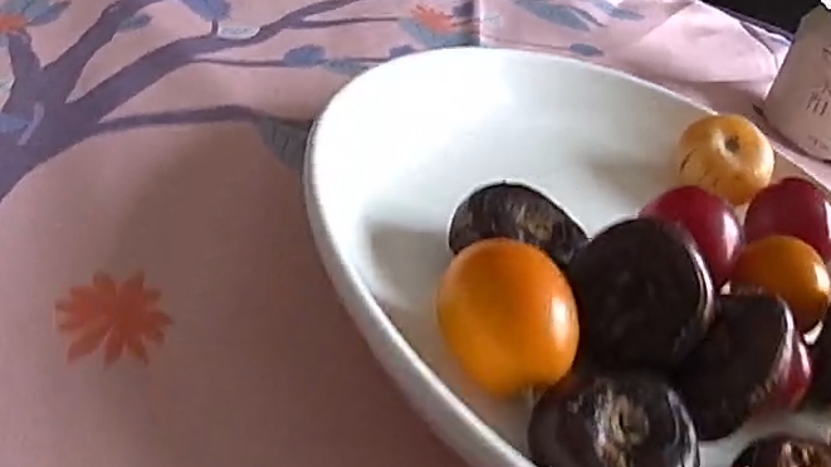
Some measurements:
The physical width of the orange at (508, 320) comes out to 3 centimetres.
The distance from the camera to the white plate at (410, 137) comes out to 26 centimetres.
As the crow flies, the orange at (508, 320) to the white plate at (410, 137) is 11 centimetres.
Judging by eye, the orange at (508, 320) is 18 centimetres from the camera.
